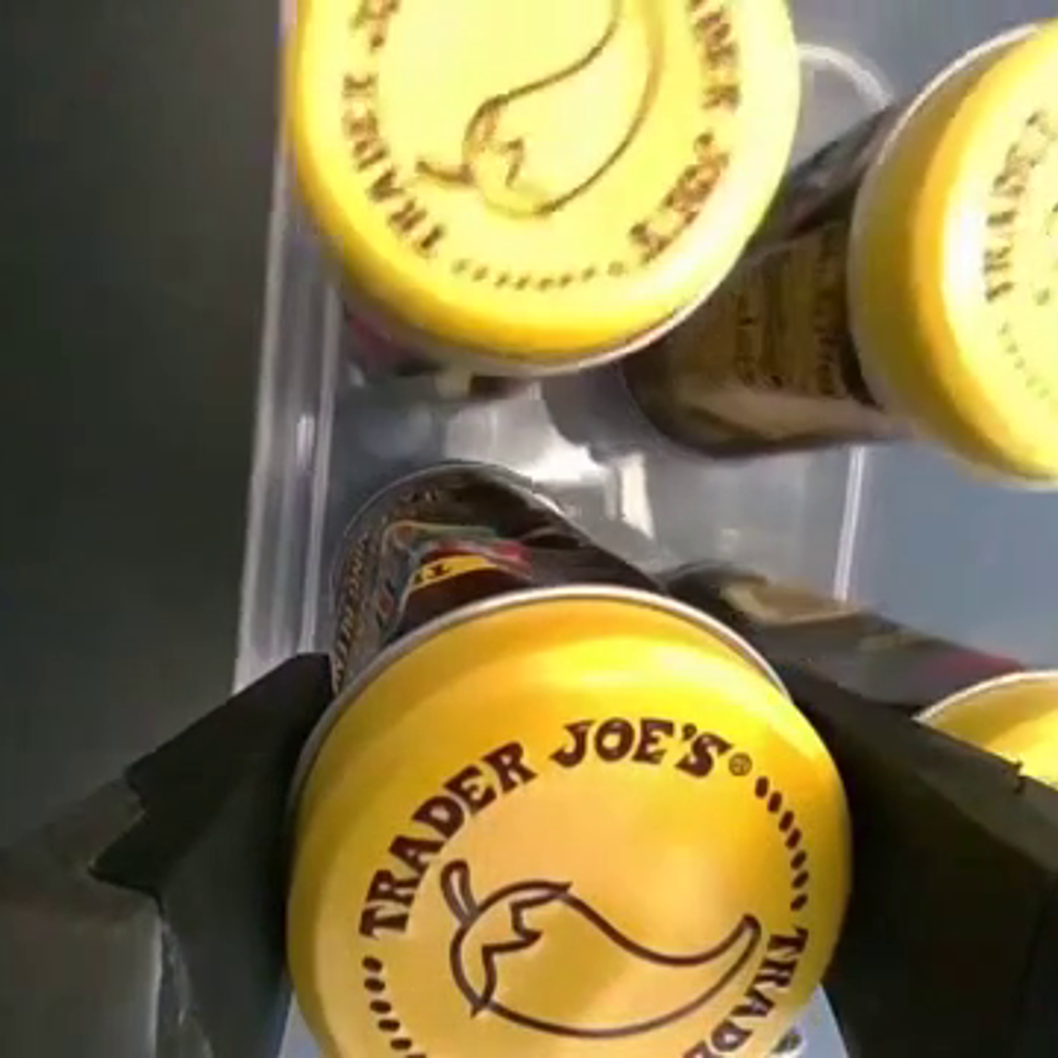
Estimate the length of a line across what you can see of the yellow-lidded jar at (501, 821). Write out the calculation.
True span ≈ 4.6 cm
Edges: (298, 821), (844, 821)
Span in the image = 844 - 298 = 546 px
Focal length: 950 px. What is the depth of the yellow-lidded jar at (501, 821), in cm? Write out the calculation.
Distance from the camera = focal length * true span / span in the image = 950 * 4.6 / 546 = 8.0 cm
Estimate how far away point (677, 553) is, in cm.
21.3
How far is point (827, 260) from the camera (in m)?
0.11
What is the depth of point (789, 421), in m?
0.14
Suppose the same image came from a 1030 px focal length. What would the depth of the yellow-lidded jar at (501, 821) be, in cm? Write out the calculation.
Distance from the camera = focal length * true span / span in the image = 1030 * 4.6 / 546 = 8.7 cm
